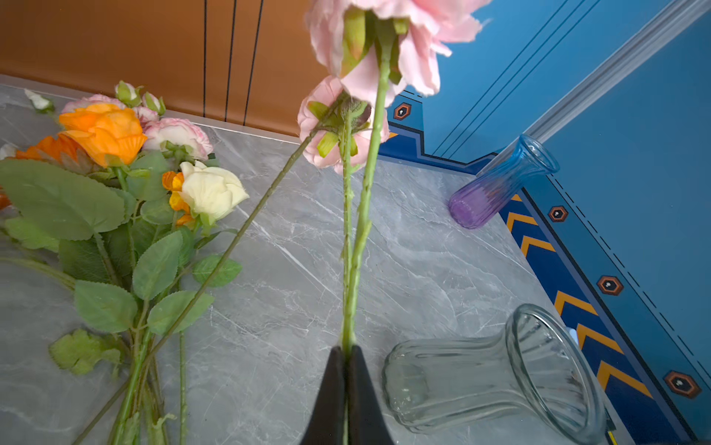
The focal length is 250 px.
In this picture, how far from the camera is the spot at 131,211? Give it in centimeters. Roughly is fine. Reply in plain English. Approximately 27cm.
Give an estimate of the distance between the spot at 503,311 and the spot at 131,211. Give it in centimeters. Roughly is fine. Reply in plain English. I get 68cm.
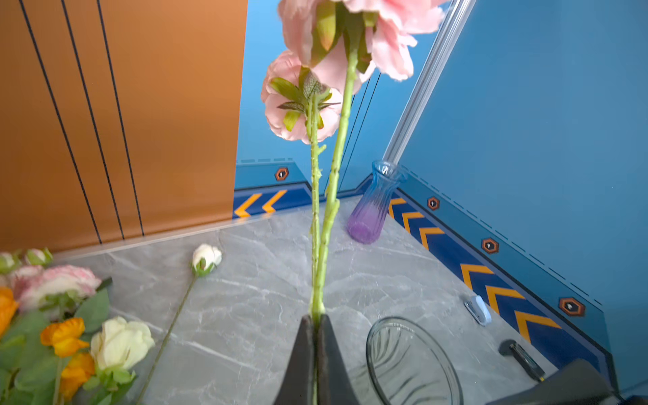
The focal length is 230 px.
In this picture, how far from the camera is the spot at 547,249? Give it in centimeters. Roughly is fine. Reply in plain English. Approximately 57cm.
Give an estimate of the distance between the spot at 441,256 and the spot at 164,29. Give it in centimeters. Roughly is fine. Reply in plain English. I get 92cm.
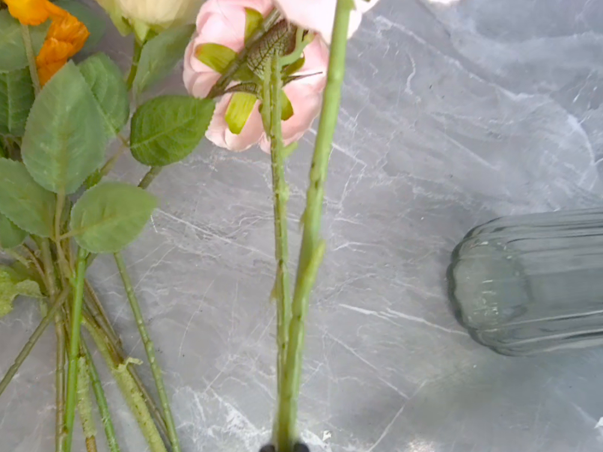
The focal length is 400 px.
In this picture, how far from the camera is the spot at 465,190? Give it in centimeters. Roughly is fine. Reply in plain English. Approximately 37cm.
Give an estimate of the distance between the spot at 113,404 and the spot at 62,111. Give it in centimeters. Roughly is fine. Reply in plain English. I get 18cm.
